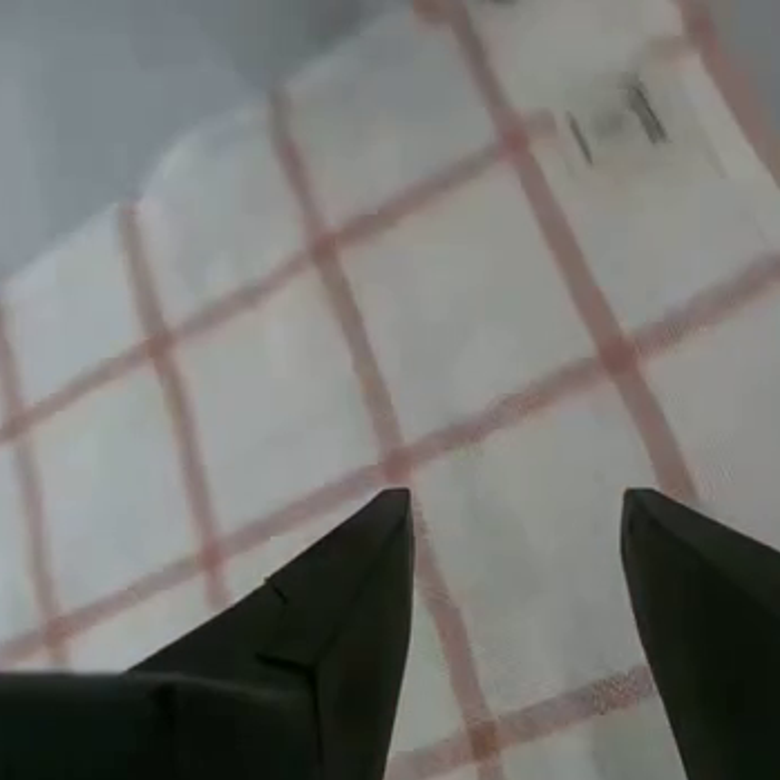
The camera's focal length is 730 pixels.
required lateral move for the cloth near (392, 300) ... left
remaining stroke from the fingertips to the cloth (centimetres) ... 8.9
